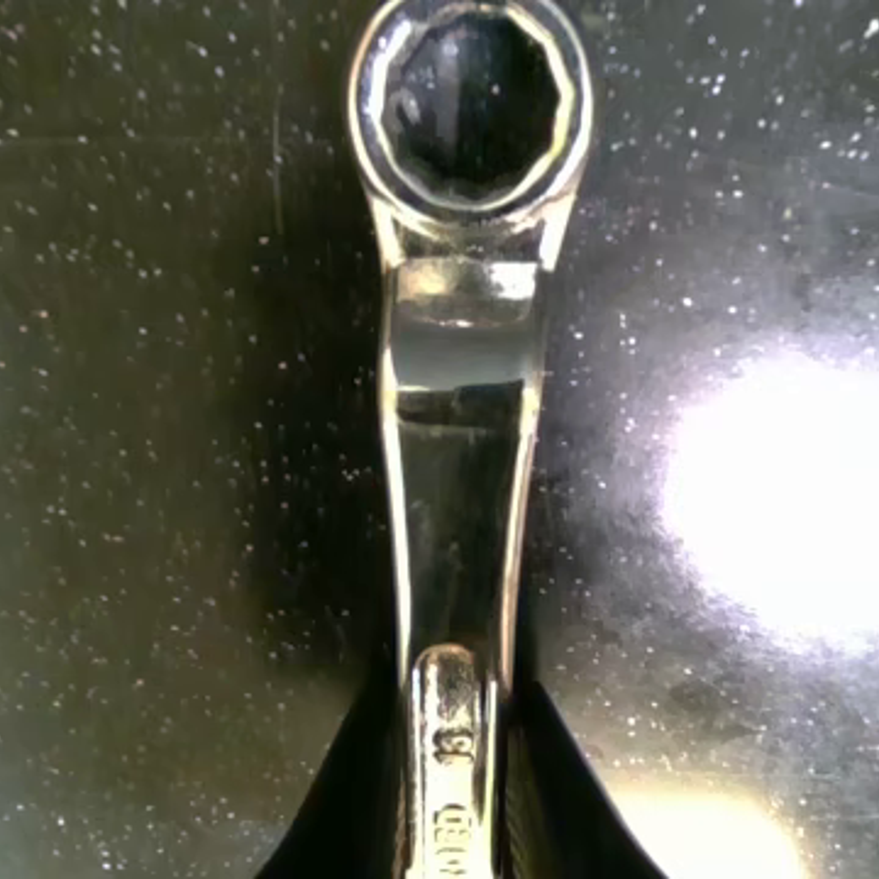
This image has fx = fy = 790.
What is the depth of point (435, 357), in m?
0.075
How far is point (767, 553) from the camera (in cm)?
9.2
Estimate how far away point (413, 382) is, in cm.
7.6
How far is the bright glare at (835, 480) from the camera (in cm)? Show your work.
Actual span ≈ 3.2 cm
Edges: (796, 638), (862, 373)
Span in the image = sqrt((862 - 796)^2 + (638 - 373)^2) = 273 px
Distance = focal length * actual span / span in the image = 790 * 3.2 / 273 = 9.3 cm
